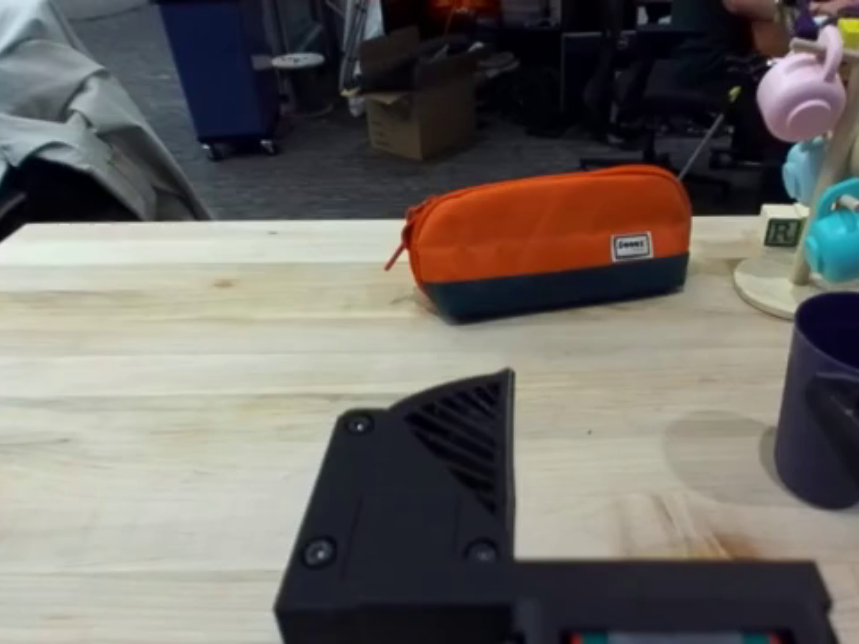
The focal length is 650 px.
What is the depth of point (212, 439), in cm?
41.6
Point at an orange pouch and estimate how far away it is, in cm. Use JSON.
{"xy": [561, 240], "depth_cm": 50.7}
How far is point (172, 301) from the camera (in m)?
0.55
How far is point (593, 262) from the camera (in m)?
0.52
